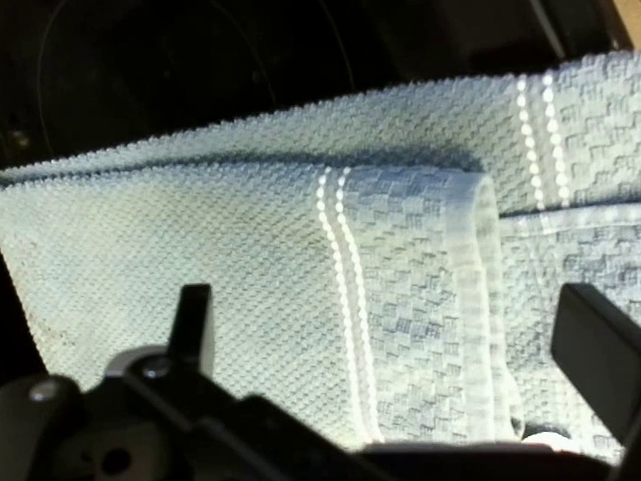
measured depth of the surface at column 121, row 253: 0.346m.
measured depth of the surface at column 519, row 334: 0.279m.
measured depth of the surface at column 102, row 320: 0.369m.
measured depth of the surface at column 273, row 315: 0.323m.
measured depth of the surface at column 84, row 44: 0.331m.
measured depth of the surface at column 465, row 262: 0.267m.
